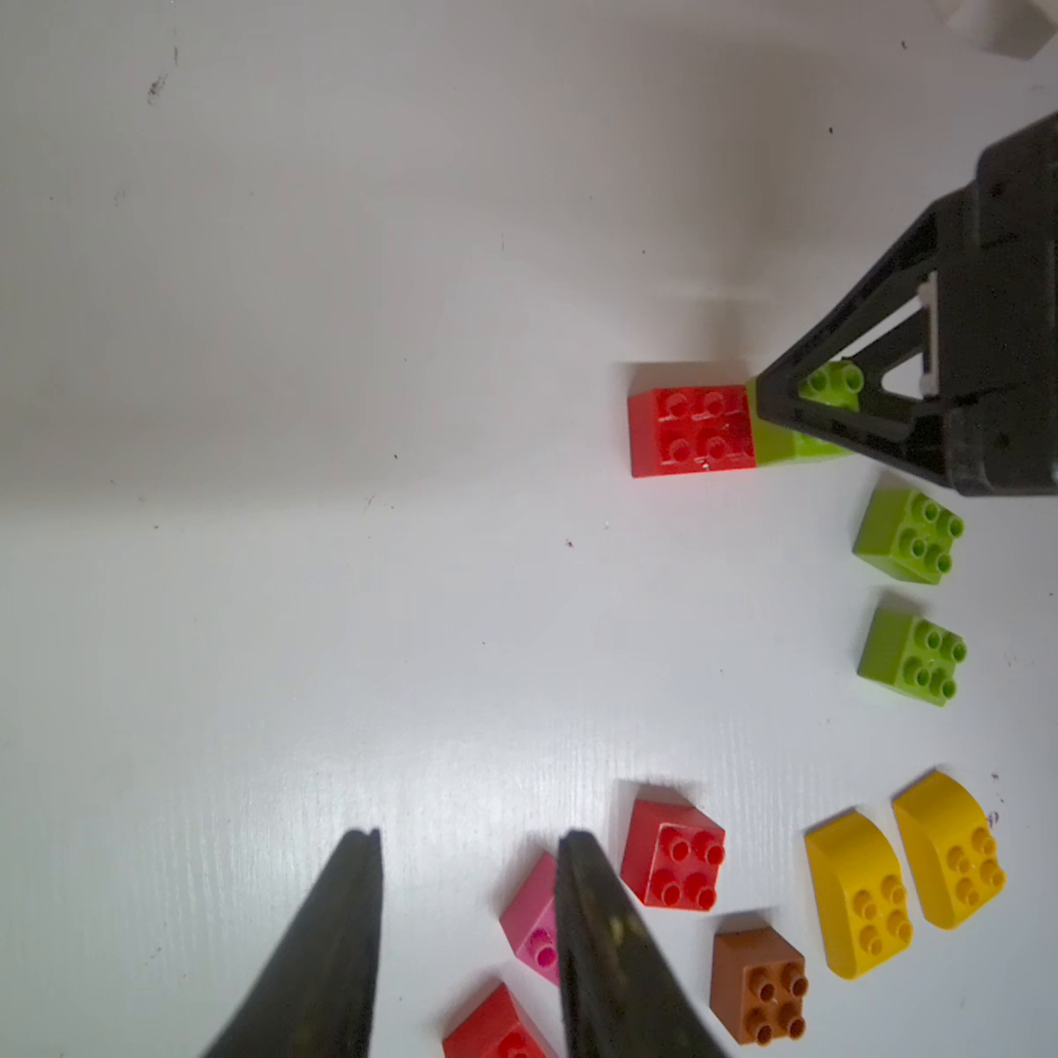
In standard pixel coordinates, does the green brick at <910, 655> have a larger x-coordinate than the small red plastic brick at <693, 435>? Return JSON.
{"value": "yes"}
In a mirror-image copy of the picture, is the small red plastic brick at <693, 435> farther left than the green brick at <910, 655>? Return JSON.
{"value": "no"}
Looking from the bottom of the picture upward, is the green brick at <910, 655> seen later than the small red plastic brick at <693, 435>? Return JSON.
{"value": "no"}
